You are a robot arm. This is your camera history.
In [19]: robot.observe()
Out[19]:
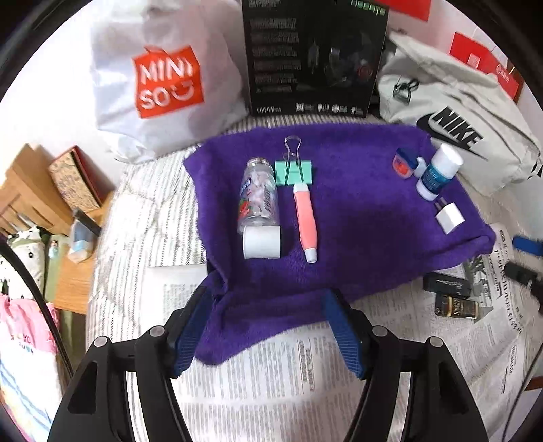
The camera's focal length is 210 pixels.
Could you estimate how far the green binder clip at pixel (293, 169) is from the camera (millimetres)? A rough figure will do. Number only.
222

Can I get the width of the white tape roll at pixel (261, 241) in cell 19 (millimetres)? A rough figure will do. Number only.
31

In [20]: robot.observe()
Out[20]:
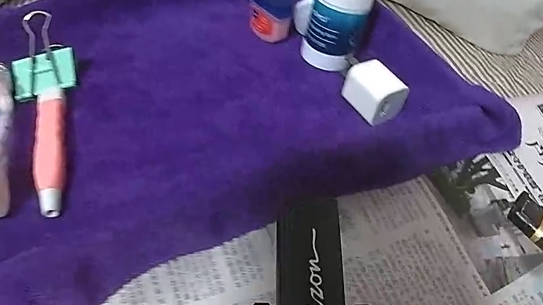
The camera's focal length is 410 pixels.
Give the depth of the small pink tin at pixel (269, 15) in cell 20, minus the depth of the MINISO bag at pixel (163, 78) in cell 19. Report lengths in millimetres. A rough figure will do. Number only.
89

